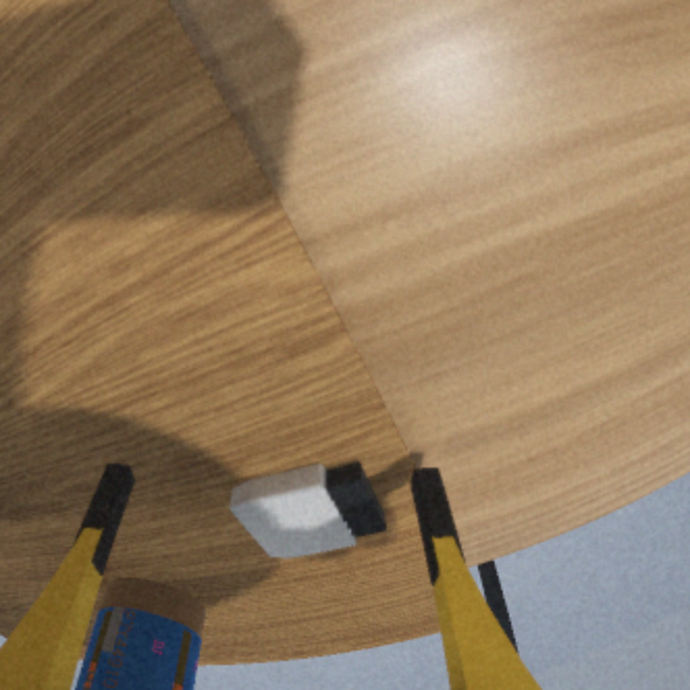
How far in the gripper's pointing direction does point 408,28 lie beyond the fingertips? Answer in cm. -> Around 0.7 cm.
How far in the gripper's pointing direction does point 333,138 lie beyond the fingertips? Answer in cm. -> Around 0.7 cm.
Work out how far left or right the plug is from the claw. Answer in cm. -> Right: 1.0 cm.
